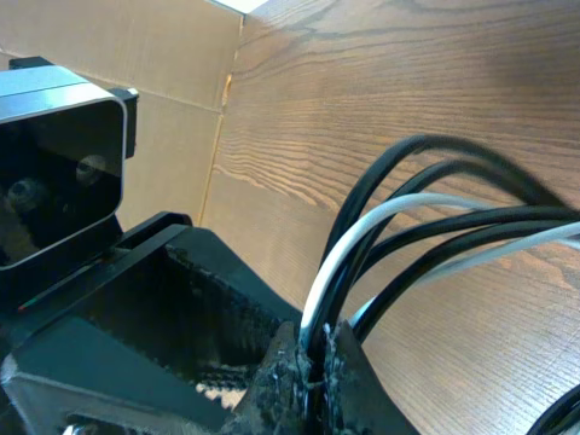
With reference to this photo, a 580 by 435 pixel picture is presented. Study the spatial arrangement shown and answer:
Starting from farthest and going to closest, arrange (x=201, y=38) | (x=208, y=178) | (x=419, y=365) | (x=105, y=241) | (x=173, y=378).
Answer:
(x=208, y=178) > (x=201, y=38) > (x=419, y=365) > (x=105, y=241) > (x=173, y=378)

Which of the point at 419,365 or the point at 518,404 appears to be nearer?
the point at 518,404

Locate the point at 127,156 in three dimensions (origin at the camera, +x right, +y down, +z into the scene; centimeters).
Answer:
(-5.3, -2.0, 12.9)

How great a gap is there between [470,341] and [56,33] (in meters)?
0.82

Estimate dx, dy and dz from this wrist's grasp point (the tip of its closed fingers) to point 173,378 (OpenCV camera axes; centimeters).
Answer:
(-3.3, 0.7, 0.6)

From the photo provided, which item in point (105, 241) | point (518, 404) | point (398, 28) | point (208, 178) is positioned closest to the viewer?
point (105, 241)

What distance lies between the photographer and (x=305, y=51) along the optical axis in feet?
1.95

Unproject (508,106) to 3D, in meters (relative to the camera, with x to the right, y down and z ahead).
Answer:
(0.170, -0.086, 0.297)

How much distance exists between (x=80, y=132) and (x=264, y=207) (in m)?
0.54

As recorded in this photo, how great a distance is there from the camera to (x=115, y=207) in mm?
126

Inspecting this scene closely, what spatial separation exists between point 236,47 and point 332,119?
47.3 cm

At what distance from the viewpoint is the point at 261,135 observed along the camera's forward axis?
27.08 inches

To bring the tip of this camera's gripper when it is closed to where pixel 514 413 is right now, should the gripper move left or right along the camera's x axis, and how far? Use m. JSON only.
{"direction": "right", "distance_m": 0.151}

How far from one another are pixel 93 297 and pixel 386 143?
346 millimetres

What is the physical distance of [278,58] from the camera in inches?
26.52

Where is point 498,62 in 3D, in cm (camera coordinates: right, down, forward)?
(16.9, -12.6, 30.8)

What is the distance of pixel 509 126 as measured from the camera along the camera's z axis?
294 mm

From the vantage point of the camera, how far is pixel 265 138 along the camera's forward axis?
0.67 meters

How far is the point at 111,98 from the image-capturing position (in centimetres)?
10.7

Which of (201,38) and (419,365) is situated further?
(201,38)

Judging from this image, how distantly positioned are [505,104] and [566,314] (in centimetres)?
16.1

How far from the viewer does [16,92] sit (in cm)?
9.4

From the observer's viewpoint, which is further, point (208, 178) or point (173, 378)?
point (208, 178)

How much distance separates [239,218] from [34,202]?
0.62 metres

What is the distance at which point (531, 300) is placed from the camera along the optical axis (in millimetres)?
262

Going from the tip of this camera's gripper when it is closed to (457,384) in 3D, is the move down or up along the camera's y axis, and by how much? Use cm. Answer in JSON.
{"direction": "down", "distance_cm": 9.7}

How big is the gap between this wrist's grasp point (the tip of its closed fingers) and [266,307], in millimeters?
34
